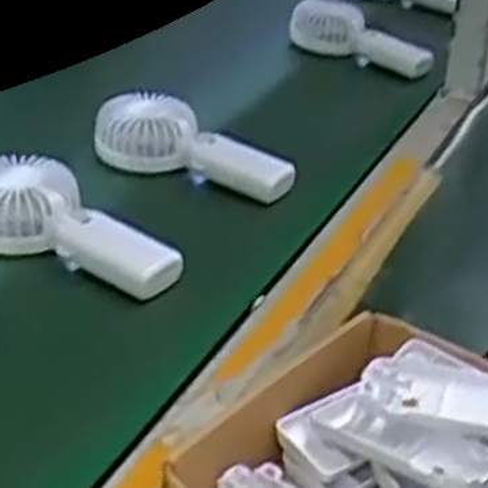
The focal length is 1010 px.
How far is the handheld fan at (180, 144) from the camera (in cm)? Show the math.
Edges: (95, 120), (295, 168)
Actual size ~ 18.2 cm
Apparent size = sqrt((295 - 95)**2 + (168 - 120)**2) = 206 px
Distance from the camera = focal length * actual size / apparent size = 1010 * 18.2 / 206 = 89.2 cm
